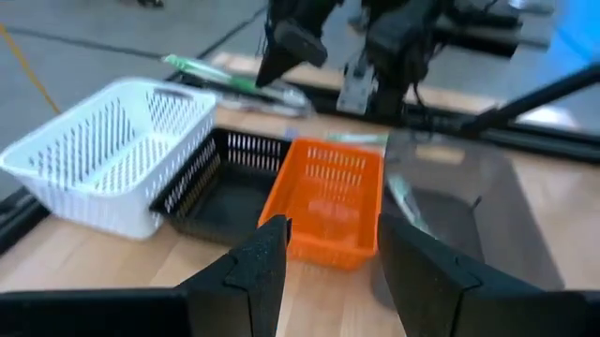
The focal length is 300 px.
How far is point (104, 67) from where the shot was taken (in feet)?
7.959

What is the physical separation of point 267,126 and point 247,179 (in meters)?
0.128

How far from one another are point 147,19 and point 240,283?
4000 mm

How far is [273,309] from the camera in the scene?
8.2cm

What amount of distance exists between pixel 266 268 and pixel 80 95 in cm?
262.5

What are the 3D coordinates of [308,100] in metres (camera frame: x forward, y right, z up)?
(0.538, 0.011, 0.126)

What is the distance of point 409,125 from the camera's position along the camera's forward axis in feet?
1.650

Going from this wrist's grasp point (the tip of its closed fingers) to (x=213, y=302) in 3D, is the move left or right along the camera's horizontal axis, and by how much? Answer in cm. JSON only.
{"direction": "left", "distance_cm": 2.3}

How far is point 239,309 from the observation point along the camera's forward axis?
53mm

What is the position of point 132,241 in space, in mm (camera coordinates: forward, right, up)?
(326, -184, -76)

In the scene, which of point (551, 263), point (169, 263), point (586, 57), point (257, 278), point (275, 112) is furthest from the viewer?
point (586, 57)

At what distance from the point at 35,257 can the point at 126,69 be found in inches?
100.99

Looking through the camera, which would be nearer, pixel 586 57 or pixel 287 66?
pixel 287 66

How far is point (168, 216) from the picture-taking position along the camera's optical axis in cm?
29.0

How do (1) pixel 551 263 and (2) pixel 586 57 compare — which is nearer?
(1) pixel 551 263

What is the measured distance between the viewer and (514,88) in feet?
8.025

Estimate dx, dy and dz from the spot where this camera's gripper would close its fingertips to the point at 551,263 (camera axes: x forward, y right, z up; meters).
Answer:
(0.135, 0.193, -0.056)

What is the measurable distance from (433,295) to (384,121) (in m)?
0.466

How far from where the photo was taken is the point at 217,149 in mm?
405

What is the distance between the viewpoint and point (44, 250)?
0.312m

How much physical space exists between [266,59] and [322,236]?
0.722 feet

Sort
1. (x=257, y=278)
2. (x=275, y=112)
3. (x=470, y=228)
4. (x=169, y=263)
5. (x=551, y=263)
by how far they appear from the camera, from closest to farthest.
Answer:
1. (x=257, y=278)
2. (x=551, y=263)
3. (x=169, y=263)
4. (x=470, y=228)
5. (x=275, y=112)

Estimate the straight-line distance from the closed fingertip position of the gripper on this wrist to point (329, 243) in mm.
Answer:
177

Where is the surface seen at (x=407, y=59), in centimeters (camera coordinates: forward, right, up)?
(44.3, 15.4, 16.5)

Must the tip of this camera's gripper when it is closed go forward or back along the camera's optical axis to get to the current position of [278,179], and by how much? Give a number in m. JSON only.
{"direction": "forward", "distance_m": 0.219}

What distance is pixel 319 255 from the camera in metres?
0.300

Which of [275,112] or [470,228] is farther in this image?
[275,112]
